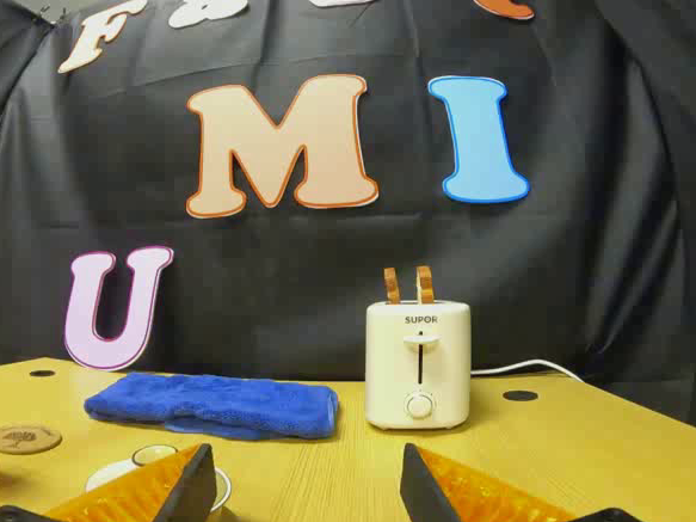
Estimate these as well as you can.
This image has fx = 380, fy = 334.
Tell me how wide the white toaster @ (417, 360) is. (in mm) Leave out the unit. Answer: 123
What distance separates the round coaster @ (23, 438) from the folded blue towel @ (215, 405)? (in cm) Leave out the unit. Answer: 24.8
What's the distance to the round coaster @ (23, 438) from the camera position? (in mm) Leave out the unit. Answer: 308
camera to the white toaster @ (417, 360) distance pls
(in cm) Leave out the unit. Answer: 41.8
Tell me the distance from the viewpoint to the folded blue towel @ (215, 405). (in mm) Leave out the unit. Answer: 430
